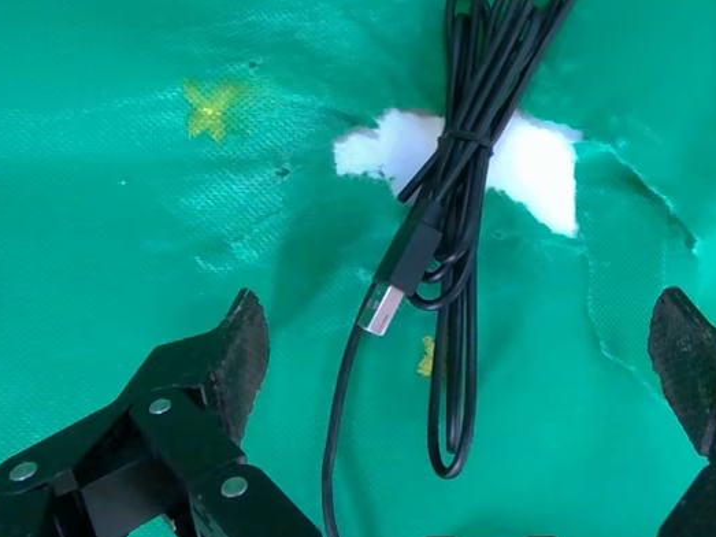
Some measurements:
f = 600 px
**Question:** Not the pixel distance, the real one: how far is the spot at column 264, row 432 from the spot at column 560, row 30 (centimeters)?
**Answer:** approximately 15.3cm

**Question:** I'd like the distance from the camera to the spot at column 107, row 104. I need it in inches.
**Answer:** approximately 6.6in

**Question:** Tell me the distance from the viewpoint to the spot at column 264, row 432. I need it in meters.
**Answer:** approximately 0.171m

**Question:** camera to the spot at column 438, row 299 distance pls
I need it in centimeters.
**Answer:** approximately 16.7cm

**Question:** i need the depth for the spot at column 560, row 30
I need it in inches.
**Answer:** approximately 7.3in

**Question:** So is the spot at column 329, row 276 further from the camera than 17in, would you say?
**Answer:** no

